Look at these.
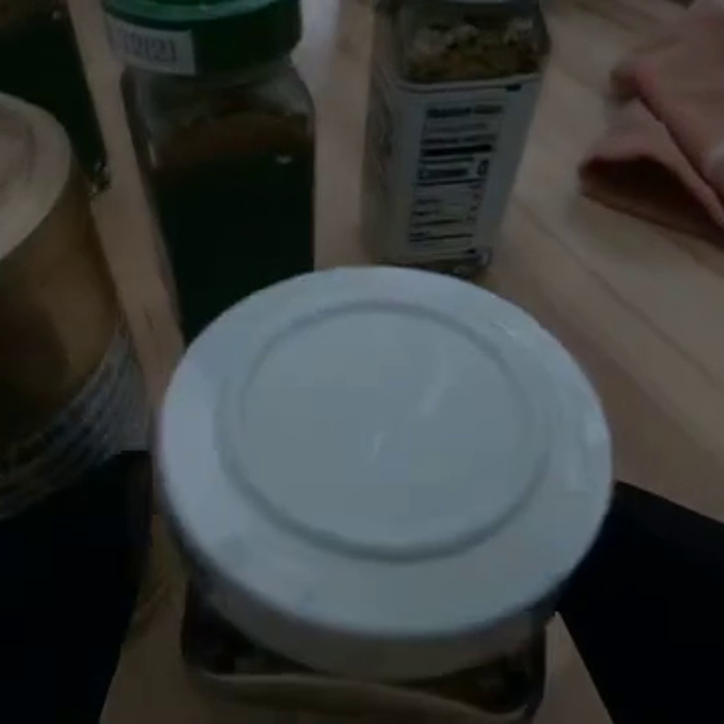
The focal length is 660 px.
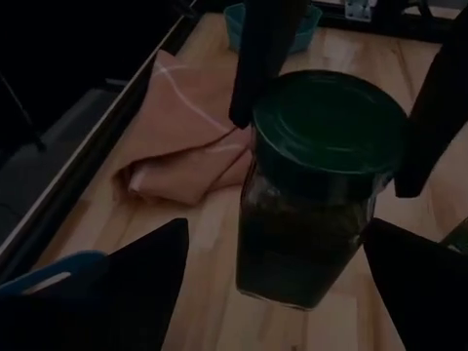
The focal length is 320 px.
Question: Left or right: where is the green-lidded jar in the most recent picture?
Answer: Right.

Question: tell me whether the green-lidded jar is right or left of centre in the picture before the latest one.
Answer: Left.

